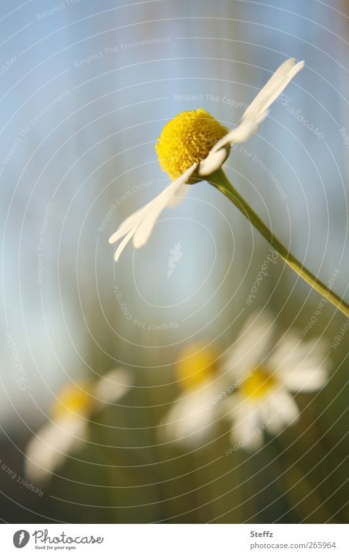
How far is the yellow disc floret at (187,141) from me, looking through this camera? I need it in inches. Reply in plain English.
I'd estimate 2.6 inches.

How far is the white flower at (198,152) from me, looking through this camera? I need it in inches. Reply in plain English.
I'd estimate 2.5 inches.

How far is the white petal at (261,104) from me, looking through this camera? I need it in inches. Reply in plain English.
I'd estimate 2.6 inches.

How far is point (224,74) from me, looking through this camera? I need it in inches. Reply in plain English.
I'd estimate 3.2 inches.

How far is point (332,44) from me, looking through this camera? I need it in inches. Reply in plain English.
I'd estimate 3.1 inches.

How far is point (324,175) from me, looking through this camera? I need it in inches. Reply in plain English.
I'd estimate 3.1 inches.

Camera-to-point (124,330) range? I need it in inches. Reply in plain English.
Close to 3.2 inches.

